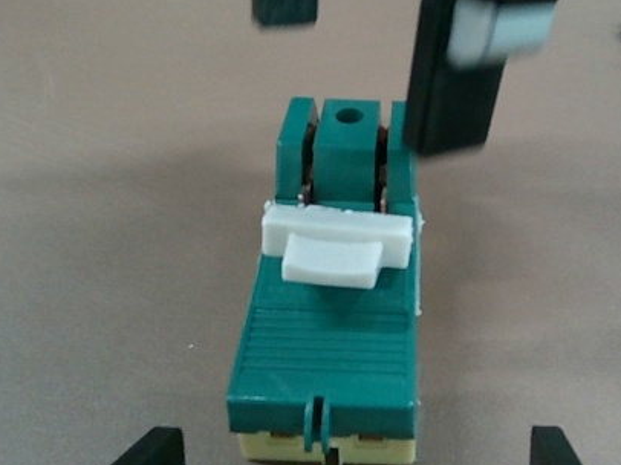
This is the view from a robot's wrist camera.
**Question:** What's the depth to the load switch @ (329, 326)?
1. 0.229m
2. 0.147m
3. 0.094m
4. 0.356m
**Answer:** 2

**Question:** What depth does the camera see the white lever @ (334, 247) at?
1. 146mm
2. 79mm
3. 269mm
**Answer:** 1

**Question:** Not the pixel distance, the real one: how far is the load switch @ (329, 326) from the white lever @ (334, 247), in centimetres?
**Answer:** 2.0cm.

